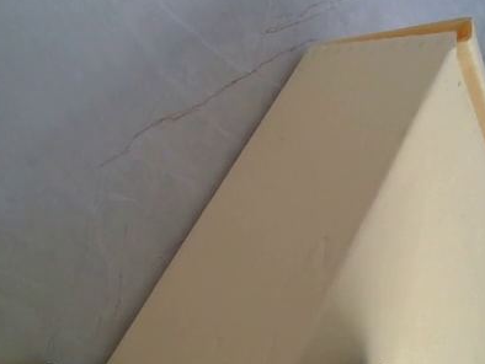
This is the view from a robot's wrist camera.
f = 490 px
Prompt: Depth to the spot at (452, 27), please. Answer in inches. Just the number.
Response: 4.3

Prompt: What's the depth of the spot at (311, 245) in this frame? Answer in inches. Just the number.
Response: 3.6

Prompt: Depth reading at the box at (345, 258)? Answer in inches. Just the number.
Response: 3.4

